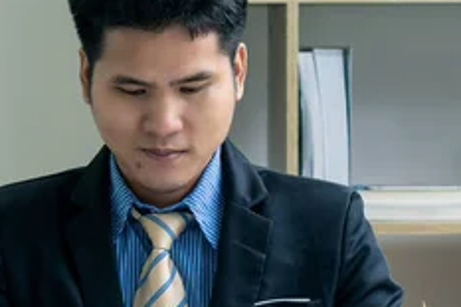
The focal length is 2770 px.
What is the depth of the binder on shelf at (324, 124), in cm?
336.6
